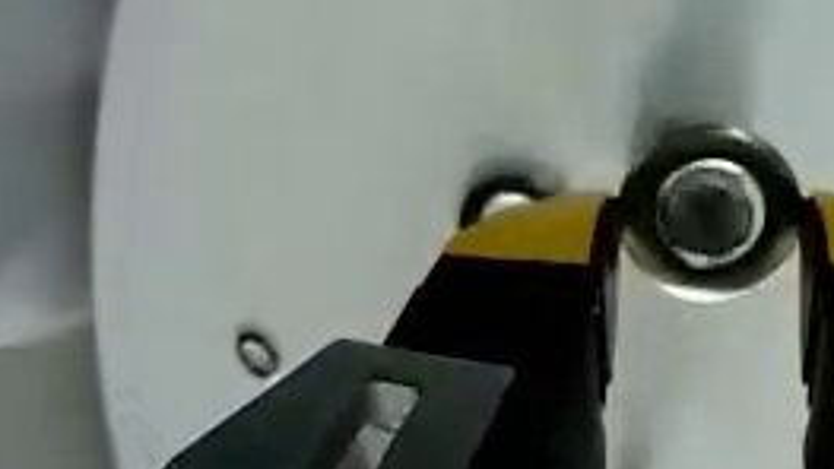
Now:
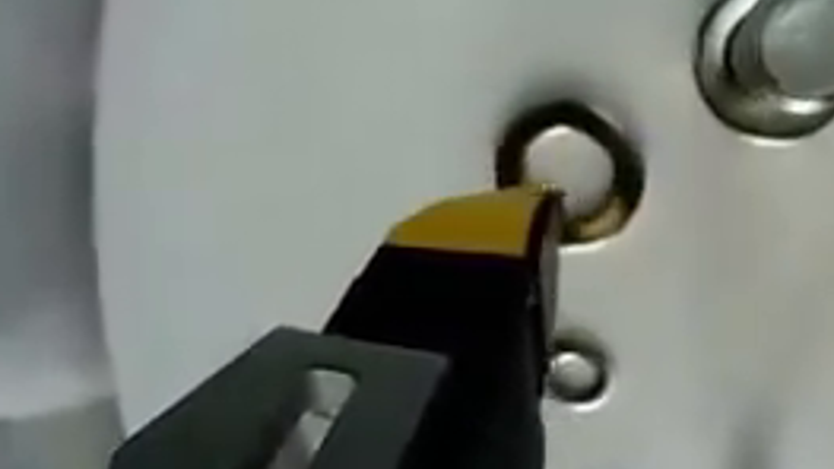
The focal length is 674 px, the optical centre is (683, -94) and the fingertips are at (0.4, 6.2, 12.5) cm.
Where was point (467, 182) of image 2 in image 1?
[432, 228]
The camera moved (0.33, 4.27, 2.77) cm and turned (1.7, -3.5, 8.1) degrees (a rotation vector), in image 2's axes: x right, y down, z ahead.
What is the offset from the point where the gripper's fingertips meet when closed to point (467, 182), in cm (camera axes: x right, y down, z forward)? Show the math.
Same point in image 1: (432, 228)
Lens distortion: too large to triangulate
Estimated depth ≈ 14.8 cm
Right of the camera ≈ -5.2 cm
Down from the camera ≈ 6.7 cm
Offset = (right, down, depth) − fingertips = (-5.2, 6.7, 14.8) − (0.4, 6.2, 12.5) = (-5.6, 0.5, 2.3) cm
Would the fingertips close on that exact spot? no
